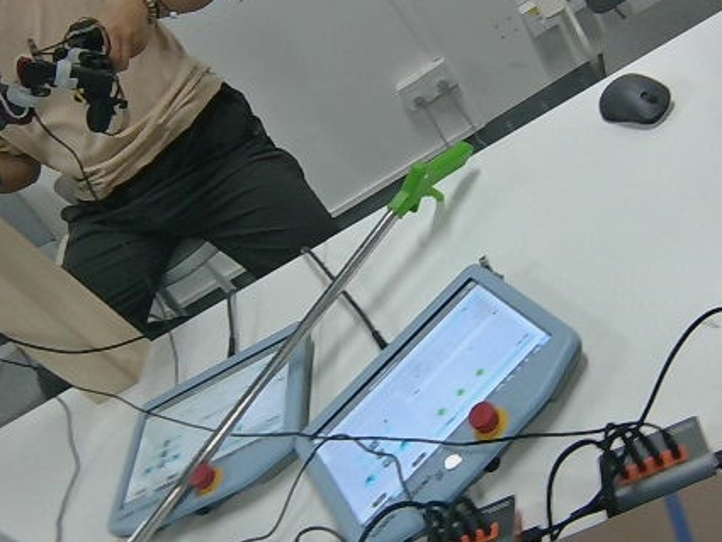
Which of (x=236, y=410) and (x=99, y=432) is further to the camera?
(x=99, y=432)

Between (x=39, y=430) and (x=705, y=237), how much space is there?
1.141 m

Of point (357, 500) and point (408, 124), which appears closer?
point (357, 500)

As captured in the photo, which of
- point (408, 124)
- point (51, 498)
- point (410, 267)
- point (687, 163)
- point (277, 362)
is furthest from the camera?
point (408, 124)

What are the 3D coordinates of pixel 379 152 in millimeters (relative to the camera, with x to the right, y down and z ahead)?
(61, -385, 2527)

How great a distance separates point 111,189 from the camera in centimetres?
162.2

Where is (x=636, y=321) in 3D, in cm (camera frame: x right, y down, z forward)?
(27.3, 5.1, 76.5)

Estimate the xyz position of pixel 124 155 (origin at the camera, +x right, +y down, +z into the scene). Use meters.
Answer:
(-0.457, -0.226, 1.557)

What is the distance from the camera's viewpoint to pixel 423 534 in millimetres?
754

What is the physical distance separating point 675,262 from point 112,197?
3.914 feet

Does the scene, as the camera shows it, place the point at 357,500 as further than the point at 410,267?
No

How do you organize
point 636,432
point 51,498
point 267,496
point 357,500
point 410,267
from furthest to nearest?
point 51,498, point 410,267, point 267,496, point 357,500, point 636,432

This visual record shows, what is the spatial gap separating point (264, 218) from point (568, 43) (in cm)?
125.9

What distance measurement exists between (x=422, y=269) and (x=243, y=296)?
1.222ft

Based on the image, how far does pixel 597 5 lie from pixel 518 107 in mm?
701

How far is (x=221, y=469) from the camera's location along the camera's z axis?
962mm

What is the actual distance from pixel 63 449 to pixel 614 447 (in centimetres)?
95.0

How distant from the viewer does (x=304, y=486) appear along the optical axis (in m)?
0.894

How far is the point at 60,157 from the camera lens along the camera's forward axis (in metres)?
1.624

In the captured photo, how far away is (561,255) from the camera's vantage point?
0.891 m

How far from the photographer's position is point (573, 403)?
749 millimetres

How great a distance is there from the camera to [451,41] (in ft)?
7.547

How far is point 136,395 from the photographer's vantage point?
4.152 feet
